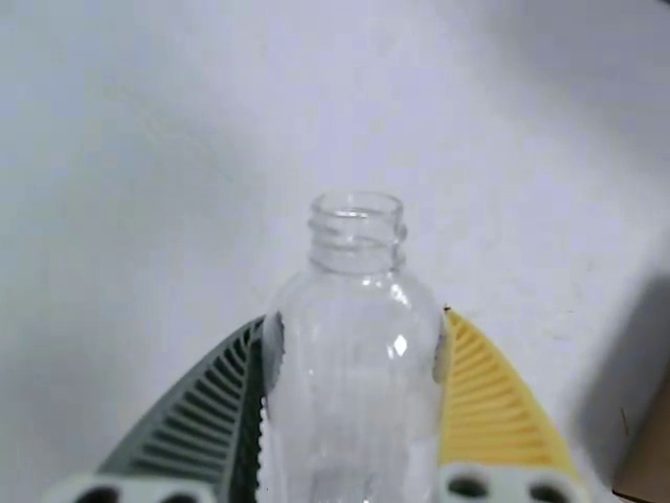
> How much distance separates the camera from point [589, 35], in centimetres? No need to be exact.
Around 35 centimetres
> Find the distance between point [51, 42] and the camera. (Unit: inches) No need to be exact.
Around 13 inches
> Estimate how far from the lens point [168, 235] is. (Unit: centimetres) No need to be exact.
Around 29 centimetres
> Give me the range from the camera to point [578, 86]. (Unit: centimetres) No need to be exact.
Around 33 centimetres
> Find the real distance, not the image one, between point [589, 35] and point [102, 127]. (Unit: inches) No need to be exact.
Around 14 inches
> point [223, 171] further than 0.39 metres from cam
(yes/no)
No
